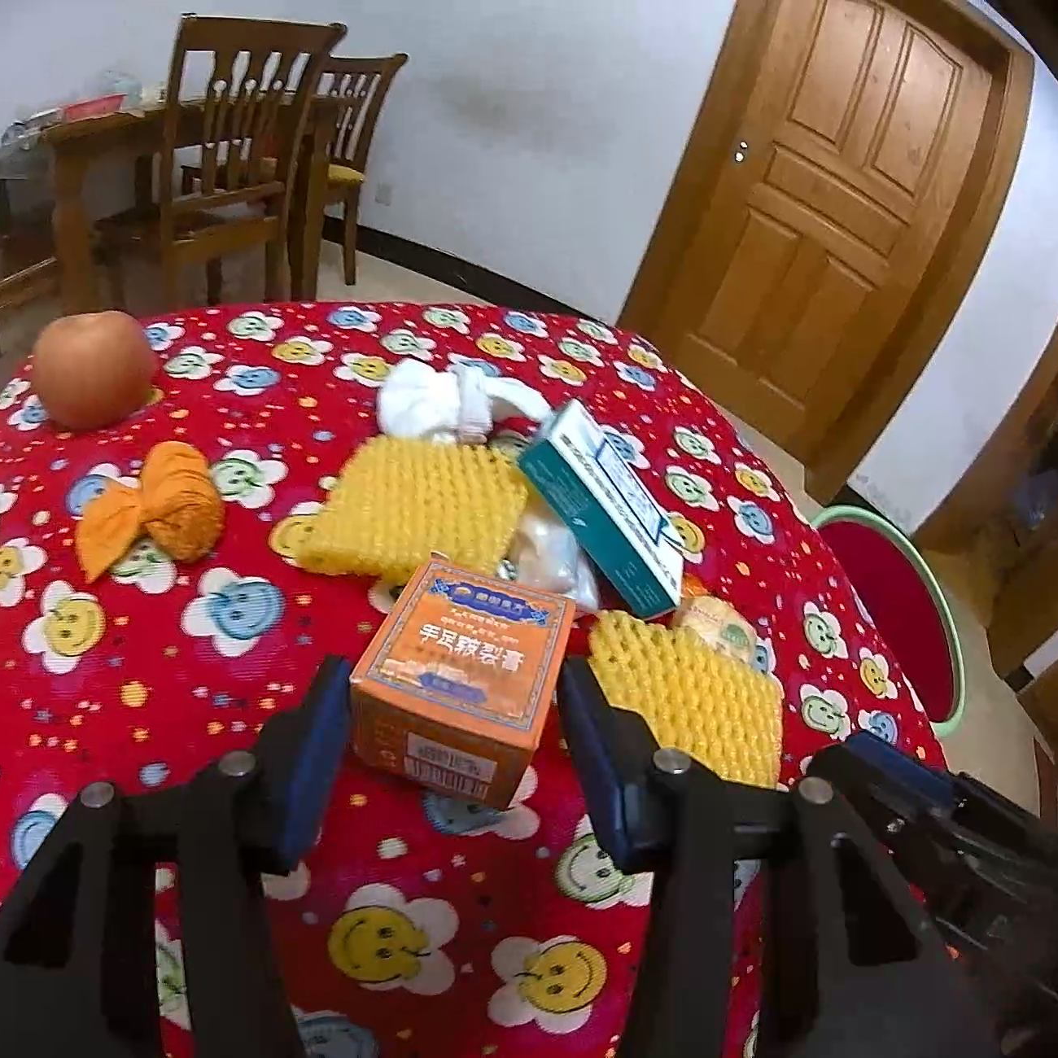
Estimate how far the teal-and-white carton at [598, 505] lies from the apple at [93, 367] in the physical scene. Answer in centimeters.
25.2 cm
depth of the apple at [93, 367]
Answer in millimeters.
195 mm
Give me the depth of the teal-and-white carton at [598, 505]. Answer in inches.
7.2 in
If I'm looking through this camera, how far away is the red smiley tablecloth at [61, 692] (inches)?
5.1 in
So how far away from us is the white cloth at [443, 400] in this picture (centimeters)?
23.3 cm
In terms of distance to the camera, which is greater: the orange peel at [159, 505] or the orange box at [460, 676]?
the orange peel
